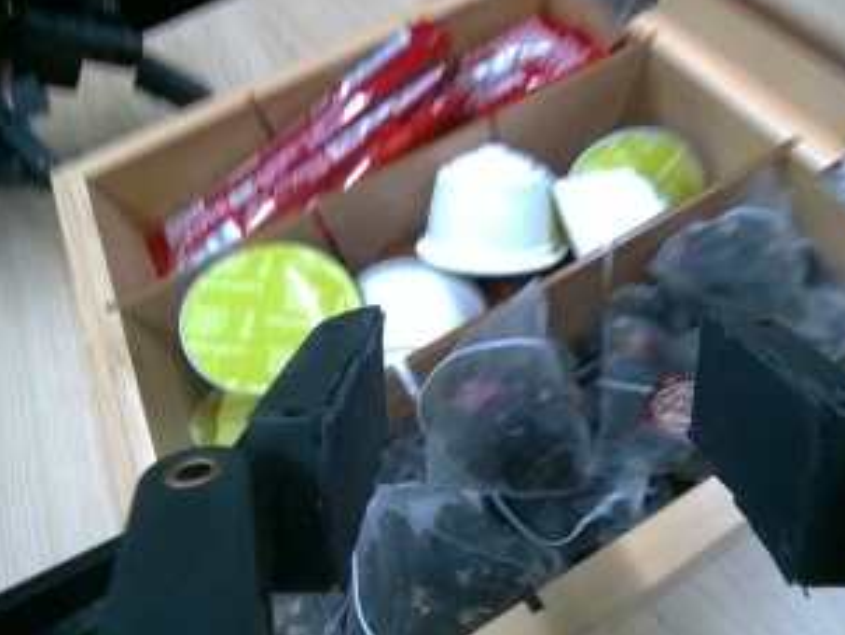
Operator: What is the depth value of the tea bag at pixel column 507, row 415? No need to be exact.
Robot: In this image, the depth of the tea bag at pixel column 507, row 415 is roughly 15cm.
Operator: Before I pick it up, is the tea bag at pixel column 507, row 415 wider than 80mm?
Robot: No.
